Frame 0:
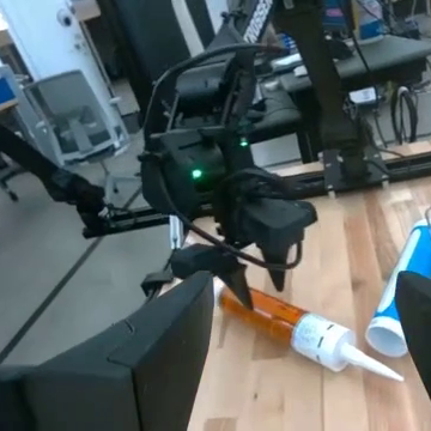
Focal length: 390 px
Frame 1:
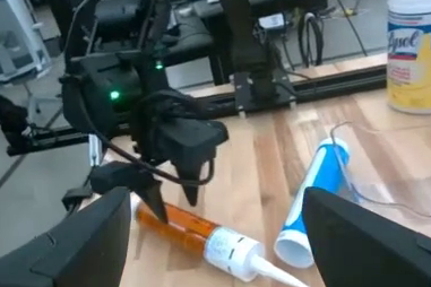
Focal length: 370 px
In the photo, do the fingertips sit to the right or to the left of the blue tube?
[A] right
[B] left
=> B
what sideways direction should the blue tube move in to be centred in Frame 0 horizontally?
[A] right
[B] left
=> B
